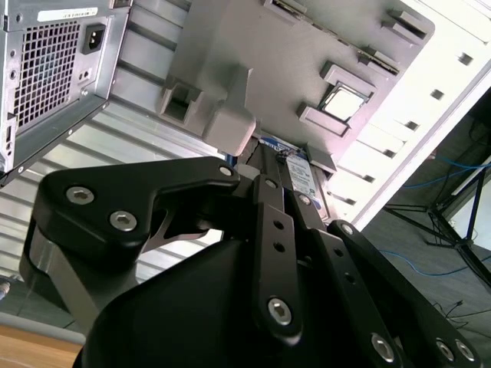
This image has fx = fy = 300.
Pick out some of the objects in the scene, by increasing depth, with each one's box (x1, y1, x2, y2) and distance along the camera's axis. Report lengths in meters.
- computer power supply: [0, 0, 132, 186]; 0.225 m
- black metal stand: [384, 169, 491, 294]; 1.100 m

